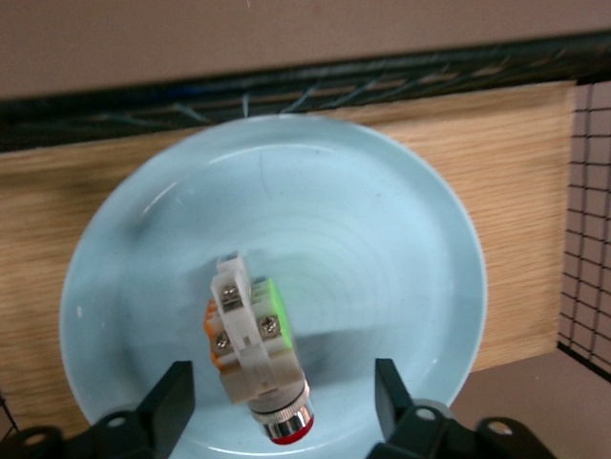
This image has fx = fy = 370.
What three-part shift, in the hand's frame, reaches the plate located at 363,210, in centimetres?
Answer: Right by 3.6 centimeters, up by 7.2 centimeters, forward by 1.9 centimeters
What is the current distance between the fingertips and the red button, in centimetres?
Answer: 3.0 centimeters
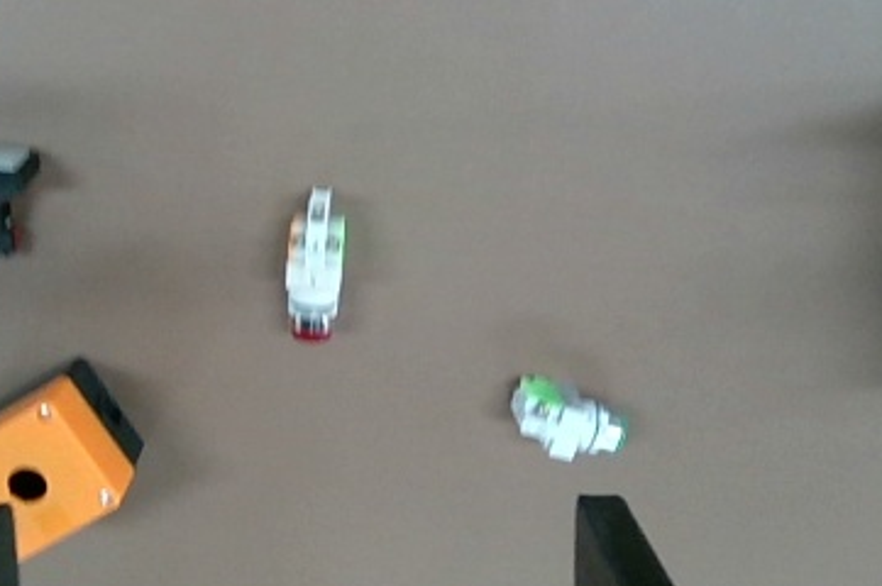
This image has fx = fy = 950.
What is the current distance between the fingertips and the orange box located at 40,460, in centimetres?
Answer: 39.2 centimeters
